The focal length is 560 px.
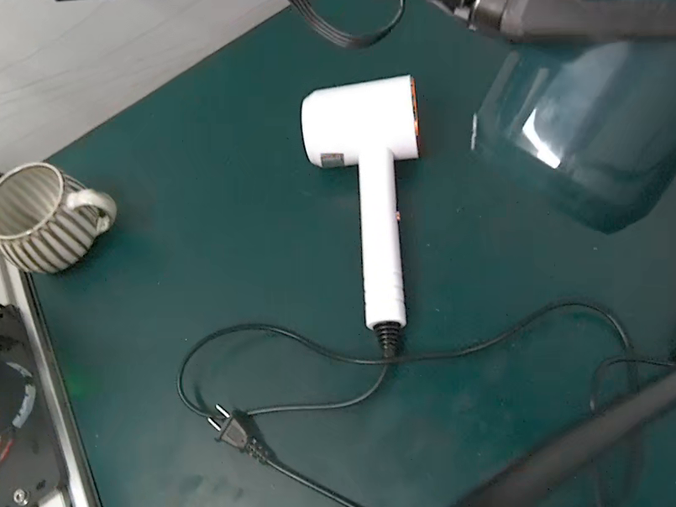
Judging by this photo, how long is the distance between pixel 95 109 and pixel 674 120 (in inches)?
27.60

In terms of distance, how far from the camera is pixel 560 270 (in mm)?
511

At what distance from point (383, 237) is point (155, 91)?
0.39m

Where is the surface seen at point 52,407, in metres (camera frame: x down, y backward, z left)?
(0.136, -0.529, 0.273)

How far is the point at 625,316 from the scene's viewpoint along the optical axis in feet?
1.58

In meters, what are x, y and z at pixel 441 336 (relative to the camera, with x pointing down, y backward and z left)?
(0.066, -0.500, -0.089)

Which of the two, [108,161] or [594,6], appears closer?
[594,6]

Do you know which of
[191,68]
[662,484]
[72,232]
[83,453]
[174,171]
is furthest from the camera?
[191,68]

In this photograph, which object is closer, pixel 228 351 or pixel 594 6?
pixel 594 6

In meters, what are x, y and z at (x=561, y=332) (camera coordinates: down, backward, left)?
(0.061, -0.485, -0.185)

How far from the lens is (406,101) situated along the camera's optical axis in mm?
533

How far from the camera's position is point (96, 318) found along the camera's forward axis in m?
0.57

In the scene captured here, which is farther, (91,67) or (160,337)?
(91,67)

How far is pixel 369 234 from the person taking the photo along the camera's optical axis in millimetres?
515

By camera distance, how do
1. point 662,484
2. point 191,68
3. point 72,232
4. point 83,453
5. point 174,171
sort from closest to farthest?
point 662,484, point 83,453, point 72,232, point 174,171, point 191,68

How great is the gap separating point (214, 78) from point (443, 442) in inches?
19.37

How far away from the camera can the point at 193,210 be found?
61.4cm

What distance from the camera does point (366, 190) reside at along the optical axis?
0.53 meters

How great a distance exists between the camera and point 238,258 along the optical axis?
57.4cm

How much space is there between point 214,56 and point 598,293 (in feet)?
1.72

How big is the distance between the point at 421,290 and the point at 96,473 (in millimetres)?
328

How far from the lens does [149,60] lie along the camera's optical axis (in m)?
0.71

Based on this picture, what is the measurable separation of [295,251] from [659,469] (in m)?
0.34
